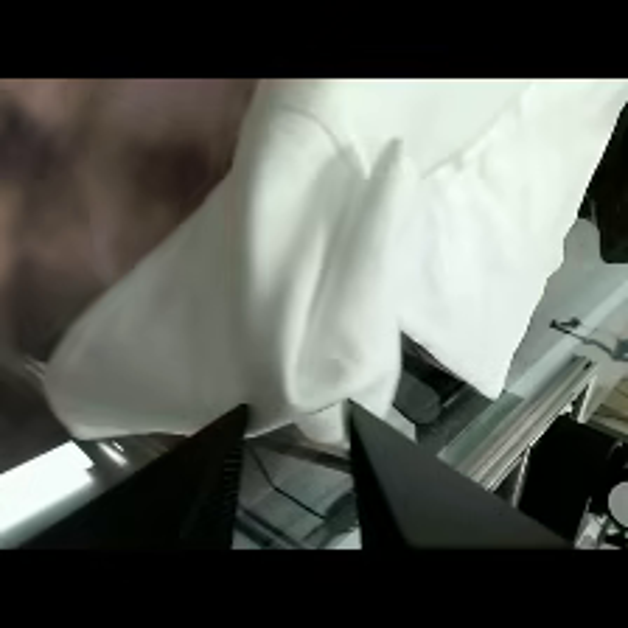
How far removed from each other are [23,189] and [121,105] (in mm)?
43

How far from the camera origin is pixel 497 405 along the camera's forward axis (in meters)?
0.69

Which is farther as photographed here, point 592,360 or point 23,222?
point 592,360

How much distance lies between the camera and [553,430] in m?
0.79

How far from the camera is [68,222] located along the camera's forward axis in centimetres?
22.2

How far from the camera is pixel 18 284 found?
0.22 meters

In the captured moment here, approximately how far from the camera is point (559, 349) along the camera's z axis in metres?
0.79

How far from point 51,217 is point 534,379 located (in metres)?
0.65

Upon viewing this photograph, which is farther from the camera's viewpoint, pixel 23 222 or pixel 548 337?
pixel 548 337

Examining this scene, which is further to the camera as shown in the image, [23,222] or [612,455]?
[612,455]

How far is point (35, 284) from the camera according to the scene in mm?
220

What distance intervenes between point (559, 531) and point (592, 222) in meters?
0.36

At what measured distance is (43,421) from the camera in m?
0.24

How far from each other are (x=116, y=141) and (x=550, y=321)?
2.008 feet

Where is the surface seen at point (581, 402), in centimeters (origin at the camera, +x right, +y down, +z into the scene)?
(40.3, 10.8, 93.8)

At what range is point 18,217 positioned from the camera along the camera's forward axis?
0.21m

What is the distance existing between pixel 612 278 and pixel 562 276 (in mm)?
220

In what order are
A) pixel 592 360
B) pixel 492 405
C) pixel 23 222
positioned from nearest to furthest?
pixel 23 222
pixel 492 405
pixel 592 360

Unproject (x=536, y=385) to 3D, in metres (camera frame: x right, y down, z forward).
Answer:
(0.279, 0.069, 0.770)

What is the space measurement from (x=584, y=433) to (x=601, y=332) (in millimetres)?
214

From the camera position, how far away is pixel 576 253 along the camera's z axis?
0.71 m

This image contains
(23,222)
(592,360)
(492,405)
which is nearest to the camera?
(23,222)

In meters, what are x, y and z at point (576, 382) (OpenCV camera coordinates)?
(0.365, 0.074, 0.867)
